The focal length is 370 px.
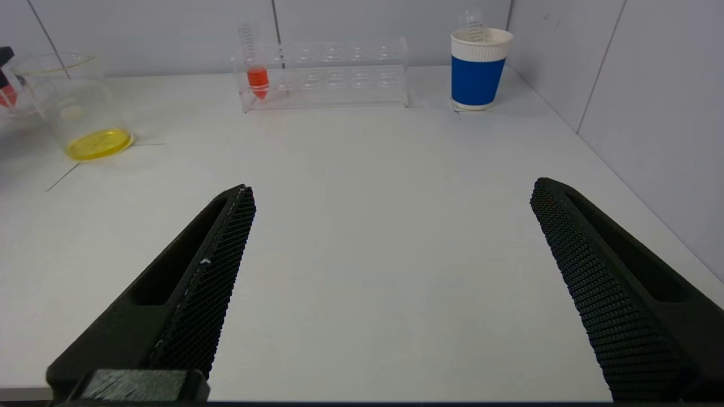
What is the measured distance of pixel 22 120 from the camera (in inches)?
20.85

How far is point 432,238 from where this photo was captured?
1.020 feet

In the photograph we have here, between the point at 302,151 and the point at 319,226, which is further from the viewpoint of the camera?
the point at 302,151

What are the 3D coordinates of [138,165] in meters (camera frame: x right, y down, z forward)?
(-0.259, -0.049, 0.419)

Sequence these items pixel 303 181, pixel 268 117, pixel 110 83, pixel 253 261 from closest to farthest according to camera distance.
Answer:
pixel 253 261, pixel 303 181, pixel 268 117, pixel 110 83

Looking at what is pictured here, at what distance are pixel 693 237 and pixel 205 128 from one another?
53.1 centimetres

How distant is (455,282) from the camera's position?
0.273 m

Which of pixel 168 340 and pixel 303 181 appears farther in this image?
pixel 303 181

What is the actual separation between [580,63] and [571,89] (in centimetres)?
3.2

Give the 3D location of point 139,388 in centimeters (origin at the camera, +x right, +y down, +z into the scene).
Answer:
(-3.7, 3.0, 6.0)

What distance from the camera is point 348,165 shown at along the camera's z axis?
40.4 centimetres

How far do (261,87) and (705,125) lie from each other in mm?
481

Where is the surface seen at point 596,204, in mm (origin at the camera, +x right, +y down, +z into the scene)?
(216, -4, 341)

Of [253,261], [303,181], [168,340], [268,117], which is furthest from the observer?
[268,117]

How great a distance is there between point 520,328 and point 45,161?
0.535m

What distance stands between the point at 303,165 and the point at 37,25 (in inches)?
23.51

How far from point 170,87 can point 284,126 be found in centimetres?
28.2

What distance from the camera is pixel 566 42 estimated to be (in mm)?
459

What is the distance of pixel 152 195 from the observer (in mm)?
374

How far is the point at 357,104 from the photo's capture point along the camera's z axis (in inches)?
20.84

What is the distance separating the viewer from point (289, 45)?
65.0 centimetres

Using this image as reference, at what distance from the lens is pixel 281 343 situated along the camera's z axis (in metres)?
0.238

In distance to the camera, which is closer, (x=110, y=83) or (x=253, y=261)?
(x=253, y=261)
